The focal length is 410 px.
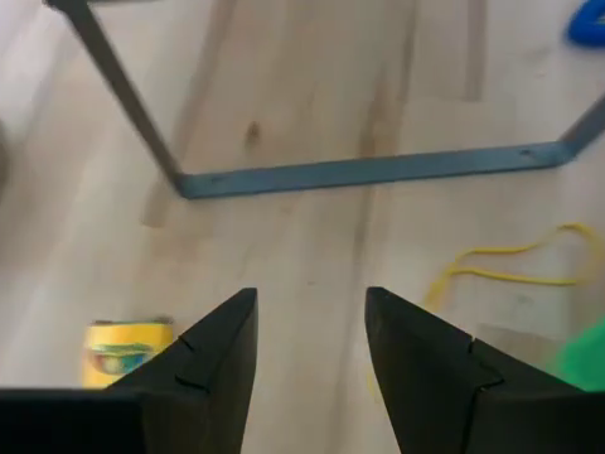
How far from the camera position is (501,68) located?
0.838 ft

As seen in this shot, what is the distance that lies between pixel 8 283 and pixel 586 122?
12.08 inches

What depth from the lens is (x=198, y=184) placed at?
22.5 centimetres

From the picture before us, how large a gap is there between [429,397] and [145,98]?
241 millimetres

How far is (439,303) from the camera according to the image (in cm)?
20.3

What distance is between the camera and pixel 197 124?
9.55 inches

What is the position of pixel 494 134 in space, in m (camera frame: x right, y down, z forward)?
(0.109, -0.053, 0.239)

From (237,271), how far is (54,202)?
0.12 meters

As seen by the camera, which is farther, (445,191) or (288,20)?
(288,20)

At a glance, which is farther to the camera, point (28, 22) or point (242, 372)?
point (28, 22)

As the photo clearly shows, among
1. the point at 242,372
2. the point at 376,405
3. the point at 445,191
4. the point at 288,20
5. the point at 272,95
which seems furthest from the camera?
the point at 288,20

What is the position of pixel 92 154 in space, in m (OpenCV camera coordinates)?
(-0.125, -0.043, 0.235)

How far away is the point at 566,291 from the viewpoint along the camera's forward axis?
0.674ft

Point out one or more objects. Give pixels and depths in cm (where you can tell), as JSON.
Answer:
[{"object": "loose yellow rubber band", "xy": [513, 264]}, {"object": "yellow stubby stick", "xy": [126, 349], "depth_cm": 18.3}]

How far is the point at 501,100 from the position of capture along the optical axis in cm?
24.7

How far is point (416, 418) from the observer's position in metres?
0.08

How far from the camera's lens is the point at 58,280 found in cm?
20.8
